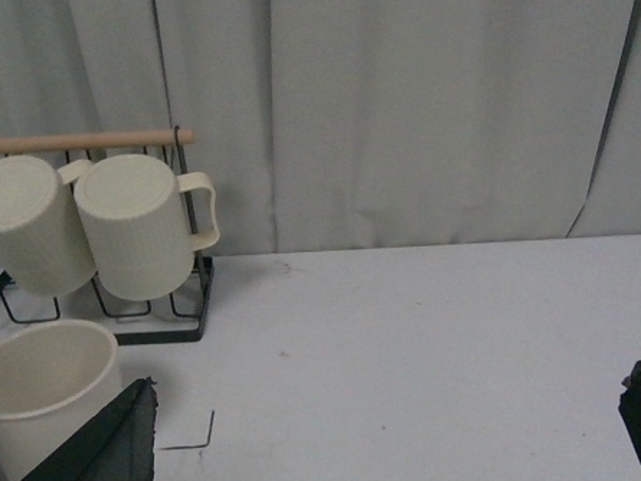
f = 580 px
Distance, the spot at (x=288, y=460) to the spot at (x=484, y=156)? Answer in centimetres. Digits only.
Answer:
36.3
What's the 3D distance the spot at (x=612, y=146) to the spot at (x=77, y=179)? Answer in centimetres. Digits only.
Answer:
51.4
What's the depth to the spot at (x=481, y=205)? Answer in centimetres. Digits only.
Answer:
63.6
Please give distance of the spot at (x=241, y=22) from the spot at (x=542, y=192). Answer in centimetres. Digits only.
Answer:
36.1
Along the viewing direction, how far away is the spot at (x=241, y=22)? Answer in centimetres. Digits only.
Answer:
50.3
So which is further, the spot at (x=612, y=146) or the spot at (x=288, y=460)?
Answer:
spot at (x=612, y=146)
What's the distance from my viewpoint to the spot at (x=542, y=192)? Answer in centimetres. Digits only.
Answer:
62.5
